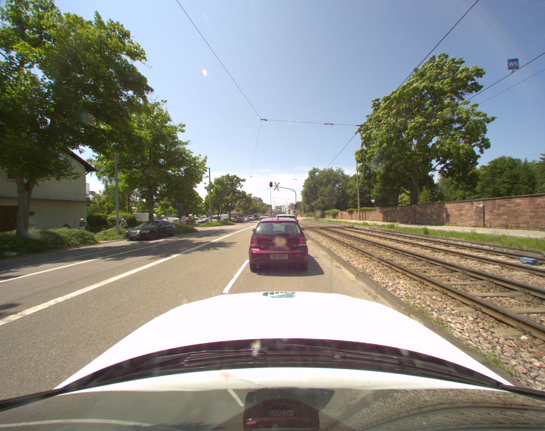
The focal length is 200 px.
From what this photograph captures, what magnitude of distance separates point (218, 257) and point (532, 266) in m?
9.42

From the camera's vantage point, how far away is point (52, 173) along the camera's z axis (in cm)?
1072

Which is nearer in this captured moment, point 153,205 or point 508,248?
point 508,248

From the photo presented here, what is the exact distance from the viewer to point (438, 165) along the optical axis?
22.1 metres

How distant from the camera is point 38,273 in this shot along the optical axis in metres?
6.12

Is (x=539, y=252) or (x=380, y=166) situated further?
(x=380, y=166)

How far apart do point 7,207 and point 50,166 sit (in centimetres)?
998

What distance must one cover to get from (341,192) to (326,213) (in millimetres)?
9069

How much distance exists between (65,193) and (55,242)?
1085 cm

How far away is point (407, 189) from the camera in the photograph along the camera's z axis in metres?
25.0

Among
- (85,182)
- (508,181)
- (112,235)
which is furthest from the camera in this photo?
(508,181)

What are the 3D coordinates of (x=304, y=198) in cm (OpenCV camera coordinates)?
(1028, -584, 7544)

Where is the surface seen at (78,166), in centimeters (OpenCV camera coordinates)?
(-1906, -454, 1969)

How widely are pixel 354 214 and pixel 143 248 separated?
3736 centimetres

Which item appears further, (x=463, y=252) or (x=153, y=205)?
(x=153, y=205)

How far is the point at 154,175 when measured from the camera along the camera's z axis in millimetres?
19661

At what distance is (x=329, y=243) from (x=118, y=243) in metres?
13.6

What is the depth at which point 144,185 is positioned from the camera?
1977 centimetres

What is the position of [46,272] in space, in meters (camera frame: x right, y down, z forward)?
(-6.94, 1.72, 6.16)

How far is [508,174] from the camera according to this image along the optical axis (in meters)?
53.9

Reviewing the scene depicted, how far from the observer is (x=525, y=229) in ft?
39.7

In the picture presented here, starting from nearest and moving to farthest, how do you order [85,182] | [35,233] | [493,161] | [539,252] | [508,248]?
[539,252] → [508,248] → [35,233] → [85,182] → [493,161]

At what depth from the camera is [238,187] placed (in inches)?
2075
